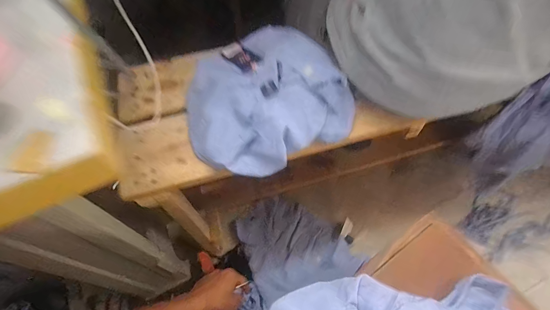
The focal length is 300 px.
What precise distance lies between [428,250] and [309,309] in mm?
211

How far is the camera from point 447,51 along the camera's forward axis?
39.1 centimetres

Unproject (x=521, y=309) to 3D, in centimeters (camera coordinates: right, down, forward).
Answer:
(32.6, 20.4, 39.4)

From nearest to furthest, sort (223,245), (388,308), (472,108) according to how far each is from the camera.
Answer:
(388,308)
(472,108)
(223,245)

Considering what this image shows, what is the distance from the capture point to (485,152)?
68.9cm

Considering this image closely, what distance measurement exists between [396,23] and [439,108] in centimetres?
17.1

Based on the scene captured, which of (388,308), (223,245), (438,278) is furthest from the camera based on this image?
(223,245)

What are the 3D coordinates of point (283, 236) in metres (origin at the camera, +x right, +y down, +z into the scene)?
(0.025, 0.241, 0.885)

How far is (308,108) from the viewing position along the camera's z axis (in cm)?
49.1

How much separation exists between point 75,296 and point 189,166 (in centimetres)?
57.1

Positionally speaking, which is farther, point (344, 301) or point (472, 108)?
point (472, 108)

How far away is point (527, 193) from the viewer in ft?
3.059

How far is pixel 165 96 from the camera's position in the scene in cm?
57.1

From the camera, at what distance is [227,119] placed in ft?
1.649

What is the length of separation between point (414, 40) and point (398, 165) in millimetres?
603

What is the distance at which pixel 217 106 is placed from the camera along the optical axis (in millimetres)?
518

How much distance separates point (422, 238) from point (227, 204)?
0.561 meters

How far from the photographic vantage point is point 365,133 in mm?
549

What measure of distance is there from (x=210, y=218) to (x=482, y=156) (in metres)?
0.728

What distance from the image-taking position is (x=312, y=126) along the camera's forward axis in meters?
0.493

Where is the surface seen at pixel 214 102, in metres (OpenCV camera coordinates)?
(-0.105, -0.092, 0.522)

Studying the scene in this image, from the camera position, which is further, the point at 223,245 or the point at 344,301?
the point at 223,245
